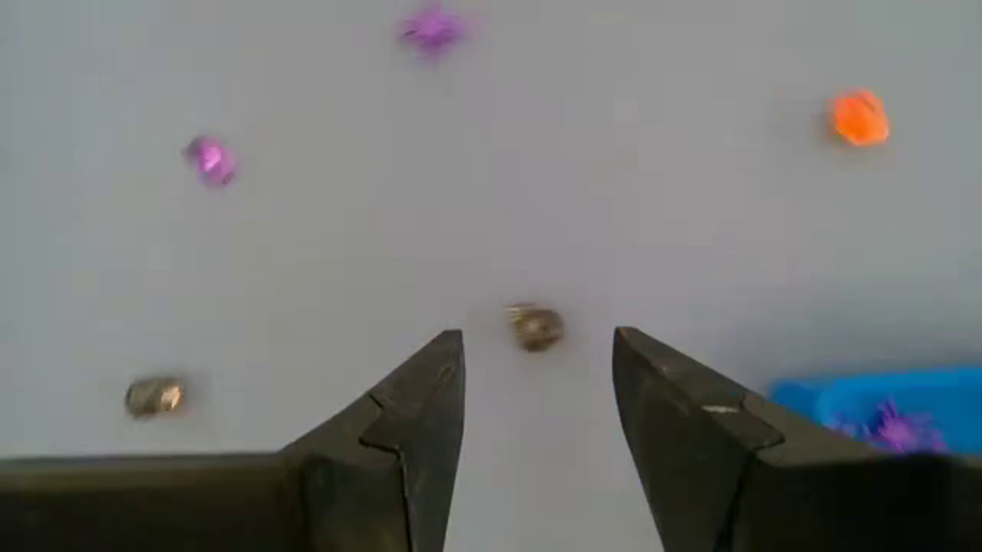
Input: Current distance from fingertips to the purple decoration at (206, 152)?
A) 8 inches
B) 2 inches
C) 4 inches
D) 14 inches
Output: A
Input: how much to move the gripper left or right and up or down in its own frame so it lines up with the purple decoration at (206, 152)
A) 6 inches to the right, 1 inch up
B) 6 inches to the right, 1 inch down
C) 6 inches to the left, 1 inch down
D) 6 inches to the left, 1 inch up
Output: D
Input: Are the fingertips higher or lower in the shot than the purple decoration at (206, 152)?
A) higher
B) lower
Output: B
